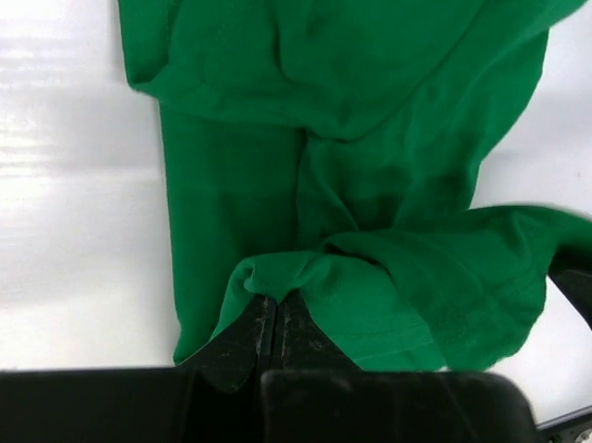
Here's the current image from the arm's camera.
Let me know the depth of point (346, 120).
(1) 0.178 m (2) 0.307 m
1
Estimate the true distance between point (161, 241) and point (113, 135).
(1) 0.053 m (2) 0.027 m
1
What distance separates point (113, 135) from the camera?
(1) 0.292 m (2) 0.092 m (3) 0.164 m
3
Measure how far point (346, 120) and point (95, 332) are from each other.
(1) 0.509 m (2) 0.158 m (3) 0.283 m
2
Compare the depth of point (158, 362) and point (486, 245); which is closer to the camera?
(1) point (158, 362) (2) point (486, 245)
2
